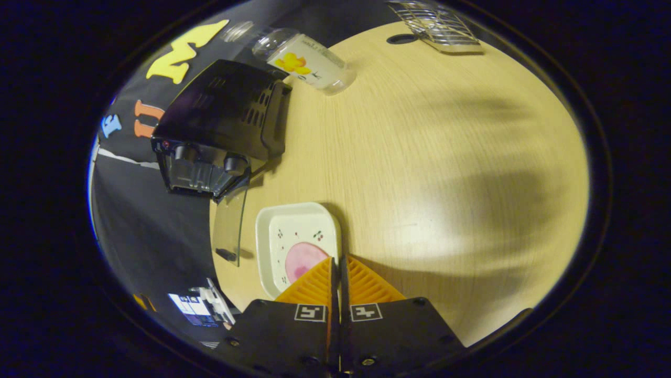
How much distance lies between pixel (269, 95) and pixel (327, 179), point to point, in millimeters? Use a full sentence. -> Pixel (269, 95) and pixel (327, 179) sit about 222 mm from each other.
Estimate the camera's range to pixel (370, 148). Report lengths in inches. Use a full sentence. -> Seen from the camera, pixel (370, 148) lies at a depth of 5.9 in.
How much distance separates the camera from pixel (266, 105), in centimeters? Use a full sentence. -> The distance from the camera to pixel (266, 105) is 22.9 cm.
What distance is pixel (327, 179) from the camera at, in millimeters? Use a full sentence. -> The depth of pixel (327, 179) is 178 mm.
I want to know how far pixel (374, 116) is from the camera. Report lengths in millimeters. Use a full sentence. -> The distance from the camera to pixel (374, 116) is 151 mm.
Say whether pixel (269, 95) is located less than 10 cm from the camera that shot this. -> no
